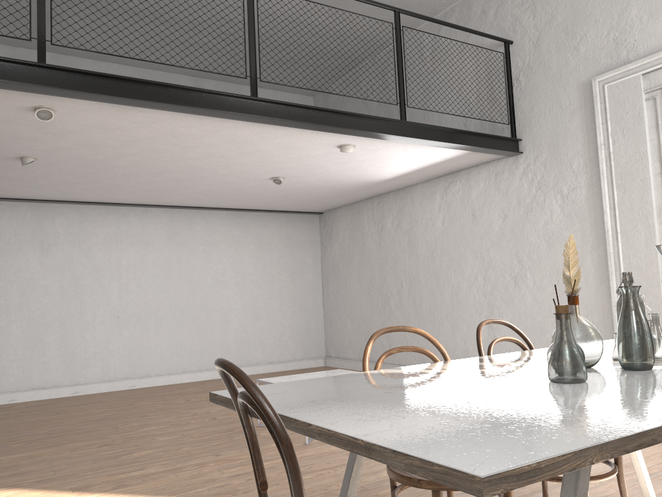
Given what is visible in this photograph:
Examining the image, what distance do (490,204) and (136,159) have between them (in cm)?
371

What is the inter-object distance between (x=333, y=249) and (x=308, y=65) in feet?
9.13

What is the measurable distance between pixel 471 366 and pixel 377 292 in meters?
6.03

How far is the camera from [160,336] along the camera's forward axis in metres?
7.89

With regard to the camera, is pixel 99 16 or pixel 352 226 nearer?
pixel 99 16

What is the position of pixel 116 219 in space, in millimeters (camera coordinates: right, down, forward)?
(-2890, -455, 7731)

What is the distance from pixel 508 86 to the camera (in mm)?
5928

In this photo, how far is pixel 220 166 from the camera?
5.89m

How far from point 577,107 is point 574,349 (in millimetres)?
4461

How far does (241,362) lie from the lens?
27.8 ft

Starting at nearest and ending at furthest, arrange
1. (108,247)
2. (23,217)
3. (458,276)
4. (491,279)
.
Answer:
(491,279), (458,276), (23,217), (108,247)

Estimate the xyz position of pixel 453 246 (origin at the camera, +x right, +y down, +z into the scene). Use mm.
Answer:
(1446, -85, 6769)

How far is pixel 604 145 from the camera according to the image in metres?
5.13

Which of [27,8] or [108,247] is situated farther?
[108,247]

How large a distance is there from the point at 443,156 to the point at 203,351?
14.5 ft

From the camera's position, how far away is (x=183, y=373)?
7996 mm

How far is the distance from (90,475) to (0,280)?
4.26 m

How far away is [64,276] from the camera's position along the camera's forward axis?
7330 millimetres

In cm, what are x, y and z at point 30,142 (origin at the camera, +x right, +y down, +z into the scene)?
(-250, -92, 476)

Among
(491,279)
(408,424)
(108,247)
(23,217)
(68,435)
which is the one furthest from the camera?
(108,247)

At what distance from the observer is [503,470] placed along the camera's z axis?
2.71ft

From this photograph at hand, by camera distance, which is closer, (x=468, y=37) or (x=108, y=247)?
(x=468, y=37)

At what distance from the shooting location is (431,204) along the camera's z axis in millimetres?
7096
